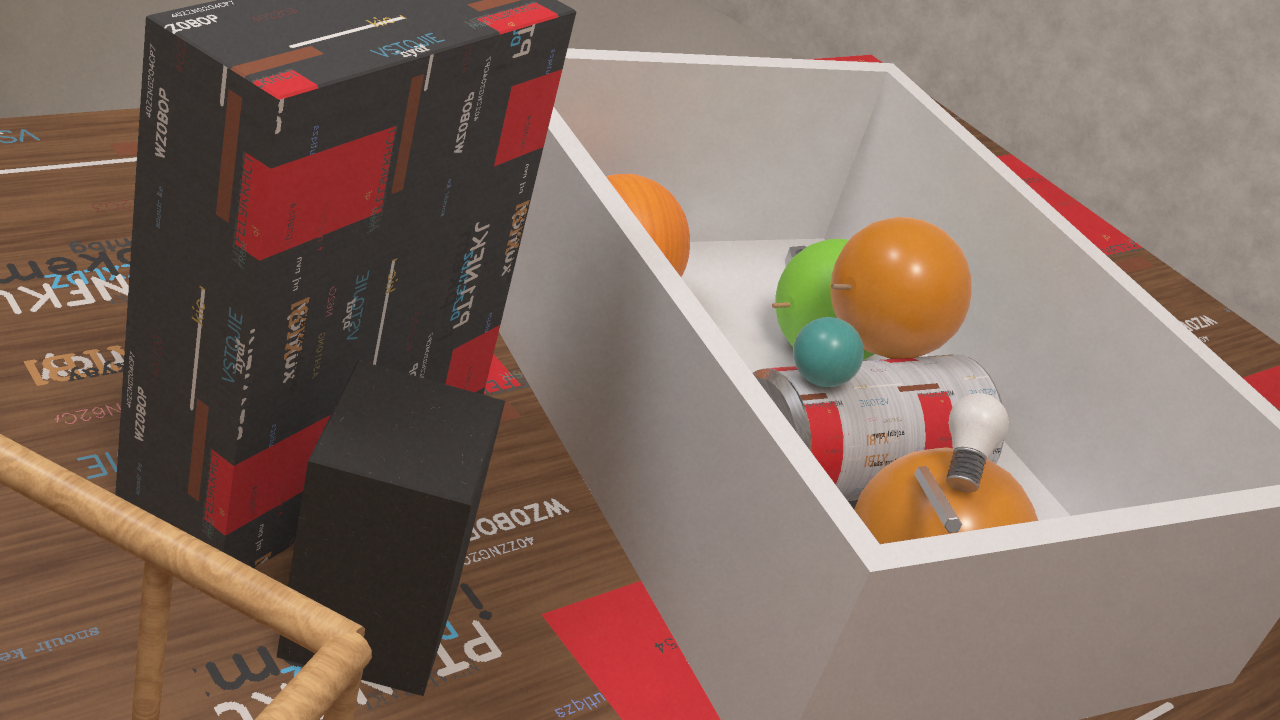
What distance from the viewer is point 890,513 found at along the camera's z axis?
60.9cm

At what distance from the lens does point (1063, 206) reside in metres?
1.062

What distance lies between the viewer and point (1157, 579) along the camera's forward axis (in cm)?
58.0

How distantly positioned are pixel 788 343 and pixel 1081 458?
0.556 ft

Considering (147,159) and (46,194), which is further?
(46,194)

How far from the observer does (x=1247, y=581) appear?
0.616 m

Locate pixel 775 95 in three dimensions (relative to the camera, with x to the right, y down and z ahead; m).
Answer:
(0.077, -0.151, 0.832)

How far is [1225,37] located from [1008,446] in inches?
92.72

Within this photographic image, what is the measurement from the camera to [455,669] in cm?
56.7

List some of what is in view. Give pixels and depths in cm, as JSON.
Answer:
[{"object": "ball", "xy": [828, 352], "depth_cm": 64.3}]

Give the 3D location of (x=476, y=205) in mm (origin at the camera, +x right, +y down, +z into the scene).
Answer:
(-65, -61, 576)

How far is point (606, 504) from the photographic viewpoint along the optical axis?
0.659 meters

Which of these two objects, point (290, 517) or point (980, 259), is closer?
point (290, 517)

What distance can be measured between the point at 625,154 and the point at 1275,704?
0.430 m

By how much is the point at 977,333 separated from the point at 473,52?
1.264 feet

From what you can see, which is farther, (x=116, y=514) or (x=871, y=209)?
(x=871, y=209)

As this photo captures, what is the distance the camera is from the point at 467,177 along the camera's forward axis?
560 millimetres

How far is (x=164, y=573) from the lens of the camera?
0.331 m
